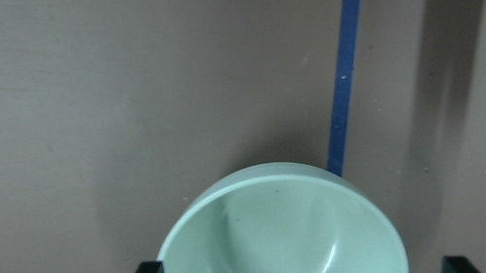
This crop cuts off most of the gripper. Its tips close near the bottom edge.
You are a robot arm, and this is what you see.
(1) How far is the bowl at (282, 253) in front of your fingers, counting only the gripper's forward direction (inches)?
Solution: I'd say 5 in.
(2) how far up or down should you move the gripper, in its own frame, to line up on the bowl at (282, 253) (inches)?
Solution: It's 2 in down.
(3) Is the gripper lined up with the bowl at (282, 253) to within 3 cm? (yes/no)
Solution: no
